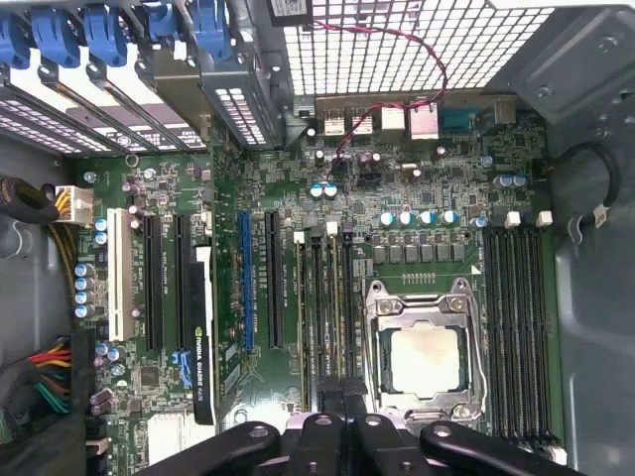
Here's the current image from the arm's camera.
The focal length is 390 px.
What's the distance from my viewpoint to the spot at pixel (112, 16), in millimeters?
Roughly 135 millimeters
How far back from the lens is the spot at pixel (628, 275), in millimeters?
Roughly 204 millimeters
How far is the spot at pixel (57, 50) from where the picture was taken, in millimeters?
Roughly 144 millimeters
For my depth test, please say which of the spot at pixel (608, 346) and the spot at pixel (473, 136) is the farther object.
The spot at pixel (473, 136)
